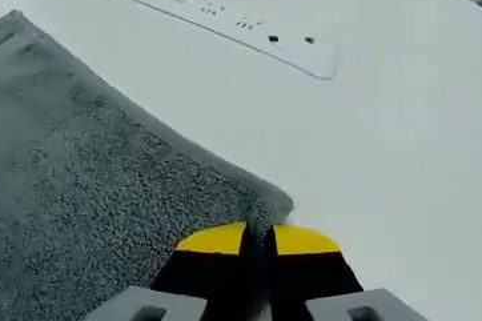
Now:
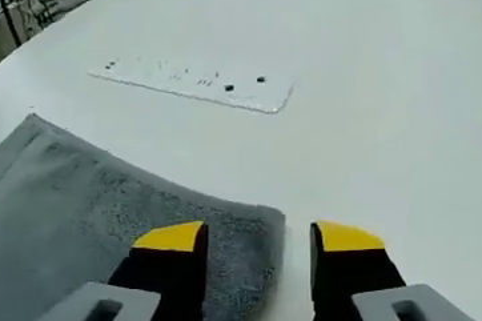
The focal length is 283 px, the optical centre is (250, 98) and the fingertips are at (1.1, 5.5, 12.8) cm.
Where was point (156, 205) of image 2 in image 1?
[137, 146]
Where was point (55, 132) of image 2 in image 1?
[37, 35]
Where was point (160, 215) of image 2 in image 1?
[138, 157]
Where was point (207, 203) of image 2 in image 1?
[204, 159]
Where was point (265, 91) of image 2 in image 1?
[314, 53]
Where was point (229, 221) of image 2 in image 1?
[232, 192]
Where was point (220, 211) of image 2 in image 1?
[220, 174]
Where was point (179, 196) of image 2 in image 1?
[169, 142]
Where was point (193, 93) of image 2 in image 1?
[229, 34]
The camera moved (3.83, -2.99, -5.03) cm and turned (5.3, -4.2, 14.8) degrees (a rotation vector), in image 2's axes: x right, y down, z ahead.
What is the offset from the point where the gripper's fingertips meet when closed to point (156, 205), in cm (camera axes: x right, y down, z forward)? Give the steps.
Match in image 1: (137, 146)
Lens distortion: too large to triangulate
Depth by eye ~ 18.3 cm
Right of the camera ~ -6.7 cm
Down from the camera ~ 7.7 cm
From the fingertips = (right, down, depth) - fingertips = (-6.7, 7.7, 18.3) - (1.1, 5.5, 12.8) = (-7.8, 2.2, 5.5) cm
Would the fingertips close on that exact spot? no
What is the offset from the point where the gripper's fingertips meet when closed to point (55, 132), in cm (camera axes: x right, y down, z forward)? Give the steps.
Match in image 1: (37, 35)
Lens distortion: too large to triangulate
Depth by eye ~ 26.1 cm
Right of the camera ~ -22.0 cm
Down from the camera ~ 3.9 cm
From the fingertips = (right, down, depth) - fingertips = (-22.0, 3.9, 26.1) - (1.1, 5.5, 12.8) = (-23.1, -1.6, 13.3) cm
Would the fingertips close on that exact spot? no
